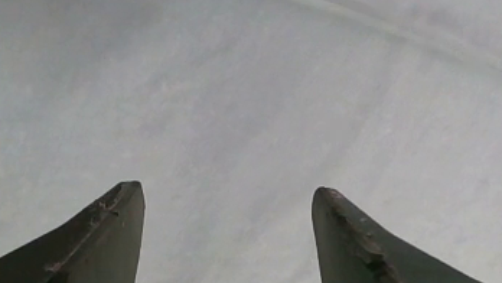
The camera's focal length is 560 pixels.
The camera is 195 mm above the tabletop.
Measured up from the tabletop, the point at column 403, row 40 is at 0 mm.
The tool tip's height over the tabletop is 82 mm.
